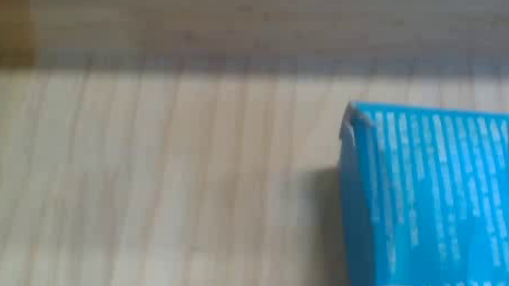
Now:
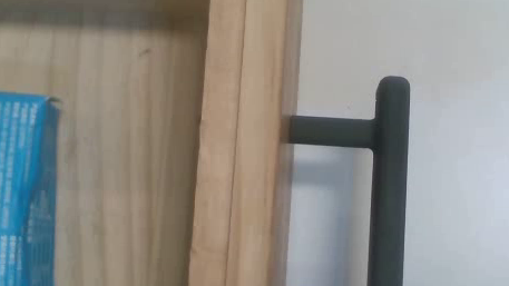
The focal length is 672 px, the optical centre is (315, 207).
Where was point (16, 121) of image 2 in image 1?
[487, 138]
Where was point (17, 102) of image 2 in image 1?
[480, 118]
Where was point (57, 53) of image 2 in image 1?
[448, 106]
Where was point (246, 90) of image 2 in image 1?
out of view
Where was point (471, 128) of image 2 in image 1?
out of view
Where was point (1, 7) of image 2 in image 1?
[371, 61]
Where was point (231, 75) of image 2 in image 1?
out of view
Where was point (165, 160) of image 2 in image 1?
out of view
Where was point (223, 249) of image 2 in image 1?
out of view
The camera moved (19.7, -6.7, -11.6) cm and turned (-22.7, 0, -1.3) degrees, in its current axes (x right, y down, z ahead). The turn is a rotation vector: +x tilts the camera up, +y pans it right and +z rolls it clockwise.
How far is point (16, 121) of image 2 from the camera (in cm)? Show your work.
In image 1: (487, 138)
Lens distortion: small
With the camera's turn undone = (487, 138) rotated by (22.7, 0, 1.3) degrees = (515, -154)
Parallax in x = 515 - 16 = 499 px
Pixels from centre = 515 - 315 = 200 px
Depth = (focal length * move right - pixels from centre * move ahead) / parallax = (672 * 19.7 - 200 * (-11.6)) / 499 = (13238.4 - (-2320)) / 499 = 15558.4 / 499 = 31.2 cm
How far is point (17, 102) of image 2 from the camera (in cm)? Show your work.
In image 1: (480, 118)
Lens distortion: small
With the camera's turn undone = (480, 118) rotated by (22.7, 0, 1.3) degrees = (510, -180)
Parallax in x = 510 - 17 = 493 px
Pixels from centre = 510 - 315 = 195 px
Depth = (focal length * move right - pixels from centre * move ahead) / parallax = (672 * 19.7 - 195 * (-11.6)) / 493 = (13238.4 - (-2262)) / 493 = 15500.4 / 493 = 31.4 cm
